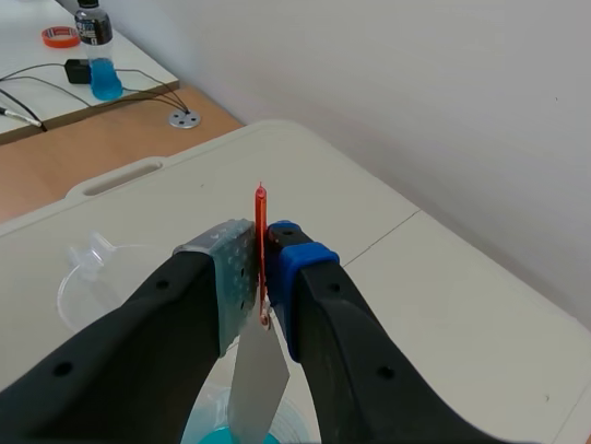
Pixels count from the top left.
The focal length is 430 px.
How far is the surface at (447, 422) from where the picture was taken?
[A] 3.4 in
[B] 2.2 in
[B] 2.2 in
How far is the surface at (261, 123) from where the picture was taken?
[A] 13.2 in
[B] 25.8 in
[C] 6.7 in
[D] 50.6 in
[B] 25.8 in
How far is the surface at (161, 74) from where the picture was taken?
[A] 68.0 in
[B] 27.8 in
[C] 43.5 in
[C] 43.5 in
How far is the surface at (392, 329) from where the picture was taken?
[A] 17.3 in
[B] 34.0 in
[A] 17.3 in
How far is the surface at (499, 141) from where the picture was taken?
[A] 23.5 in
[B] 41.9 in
[A] 23.5 in
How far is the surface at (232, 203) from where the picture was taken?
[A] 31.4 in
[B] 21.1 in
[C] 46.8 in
[B] 21.1 in
